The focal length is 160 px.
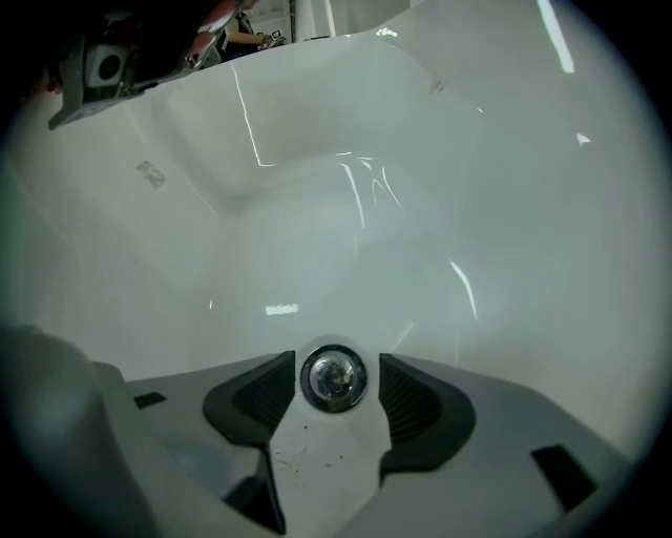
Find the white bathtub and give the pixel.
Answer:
(315, 211)

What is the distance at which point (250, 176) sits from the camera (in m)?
0.382

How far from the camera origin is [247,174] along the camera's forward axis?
376 mm

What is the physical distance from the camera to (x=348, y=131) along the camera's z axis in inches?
15.55

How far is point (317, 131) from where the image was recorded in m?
0.410

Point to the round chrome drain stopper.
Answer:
(334, 381)

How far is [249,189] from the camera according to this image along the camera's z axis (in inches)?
14.22

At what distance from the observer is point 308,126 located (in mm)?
398
